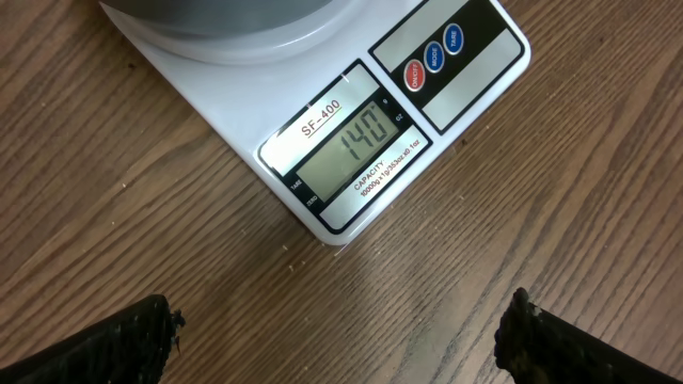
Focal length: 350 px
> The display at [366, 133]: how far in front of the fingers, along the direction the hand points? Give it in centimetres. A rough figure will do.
roughly 9 cm
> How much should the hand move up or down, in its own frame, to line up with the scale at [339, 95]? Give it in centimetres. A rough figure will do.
4 cm up
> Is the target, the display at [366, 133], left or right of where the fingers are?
right
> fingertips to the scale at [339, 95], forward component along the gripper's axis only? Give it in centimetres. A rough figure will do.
roughly 10 cm
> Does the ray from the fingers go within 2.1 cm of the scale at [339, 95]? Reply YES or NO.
NO
